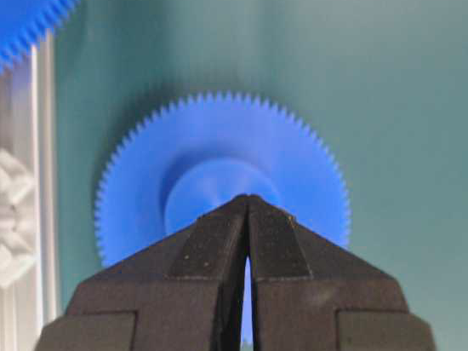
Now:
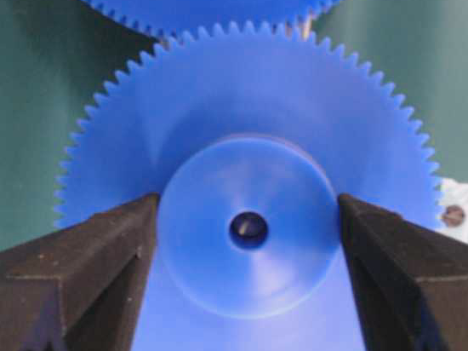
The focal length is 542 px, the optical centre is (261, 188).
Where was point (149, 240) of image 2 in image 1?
moved
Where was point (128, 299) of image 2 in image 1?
moved
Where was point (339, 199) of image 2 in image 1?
moved
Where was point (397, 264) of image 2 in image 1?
on the gripper
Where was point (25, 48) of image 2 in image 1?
out of view
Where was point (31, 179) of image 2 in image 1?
out of view
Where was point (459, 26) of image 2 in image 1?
[192, 94]
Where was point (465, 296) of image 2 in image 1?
on the gripper
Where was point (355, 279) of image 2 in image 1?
on the gripper
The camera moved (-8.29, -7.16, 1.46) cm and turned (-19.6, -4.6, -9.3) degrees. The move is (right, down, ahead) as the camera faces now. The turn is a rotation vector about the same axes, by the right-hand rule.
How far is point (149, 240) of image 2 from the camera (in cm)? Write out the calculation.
In image 1: it moved, so can't triangulate
Estimated depth ~ 15.6 cm
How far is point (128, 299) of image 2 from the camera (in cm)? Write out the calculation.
In image 1: it moved, so can't triangulate
Estimated depth ~ 14.3 cm
